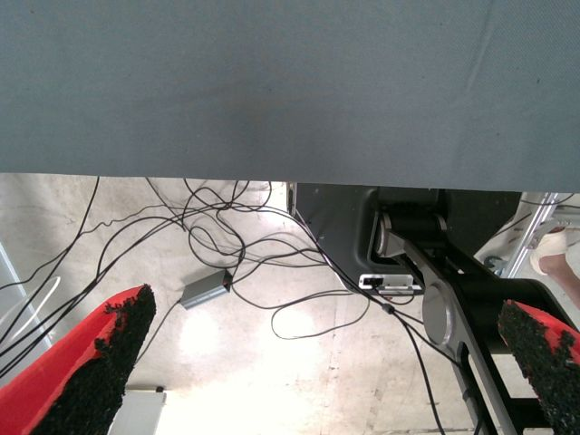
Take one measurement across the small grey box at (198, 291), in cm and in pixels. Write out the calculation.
Actual size ≈ 21.8 cm
Edge pixels: (180, 300), (231, 278)
Size in the image = √((231 − 180)² + (300 − 278)²) = 56 px
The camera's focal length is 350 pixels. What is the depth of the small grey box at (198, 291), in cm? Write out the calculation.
Depth = focal length × actual size ÷ size in the image = 350 × 21.8 ÷ 56 = 136.2 cm
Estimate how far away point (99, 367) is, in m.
0.070
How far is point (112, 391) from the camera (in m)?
0.075
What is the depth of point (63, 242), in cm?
133.2
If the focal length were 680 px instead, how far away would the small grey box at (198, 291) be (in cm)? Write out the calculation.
Depth = focal length × actual size ÷ size in the image = 680 × 21.8 ÷ 56 = 264.7 cm
